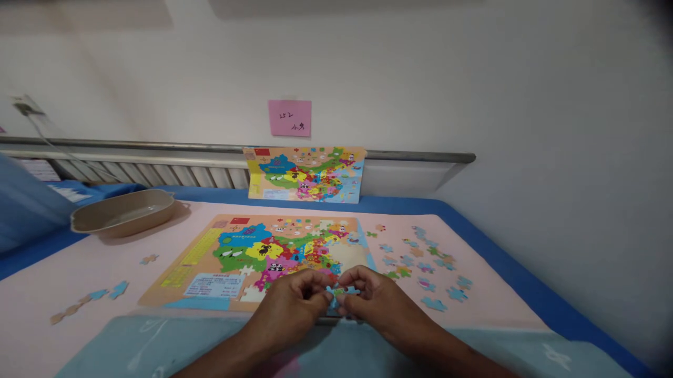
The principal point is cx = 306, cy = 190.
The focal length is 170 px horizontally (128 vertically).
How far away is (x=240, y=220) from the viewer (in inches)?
20.56

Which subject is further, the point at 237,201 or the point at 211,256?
the point at 237,201

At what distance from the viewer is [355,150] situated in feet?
1.80

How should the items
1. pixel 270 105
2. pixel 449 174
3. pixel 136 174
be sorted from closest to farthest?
pixel 270 105 < pixel 449 174 < pixel 136 174

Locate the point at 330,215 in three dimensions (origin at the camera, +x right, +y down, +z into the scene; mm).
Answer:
(79, 108, 540)

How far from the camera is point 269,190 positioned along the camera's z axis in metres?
0.66

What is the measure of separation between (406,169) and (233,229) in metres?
0.68

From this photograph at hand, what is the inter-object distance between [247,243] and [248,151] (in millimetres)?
408

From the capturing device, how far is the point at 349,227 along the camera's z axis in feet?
1.59

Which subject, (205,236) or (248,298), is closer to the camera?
(248,298)

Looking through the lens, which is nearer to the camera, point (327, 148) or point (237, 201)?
point (327, 148)

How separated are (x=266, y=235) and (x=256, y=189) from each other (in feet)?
0.91

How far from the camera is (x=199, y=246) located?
427 millimetres

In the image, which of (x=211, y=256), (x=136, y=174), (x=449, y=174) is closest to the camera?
(x=211, y=256)

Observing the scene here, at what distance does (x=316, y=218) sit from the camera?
1.735 feet

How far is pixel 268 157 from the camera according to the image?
0.60 m

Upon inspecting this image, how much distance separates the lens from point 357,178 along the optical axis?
1.954 feet

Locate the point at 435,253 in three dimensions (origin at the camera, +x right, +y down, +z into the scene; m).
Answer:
(0.310, 0.200, 0.397)

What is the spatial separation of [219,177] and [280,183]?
0.976ft

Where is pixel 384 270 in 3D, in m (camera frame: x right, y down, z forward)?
(0.169, 0.231, 0.359)

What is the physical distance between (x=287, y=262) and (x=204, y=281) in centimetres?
17.1

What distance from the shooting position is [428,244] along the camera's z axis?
42.3 cm

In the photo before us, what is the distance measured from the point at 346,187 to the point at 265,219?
0.32 m
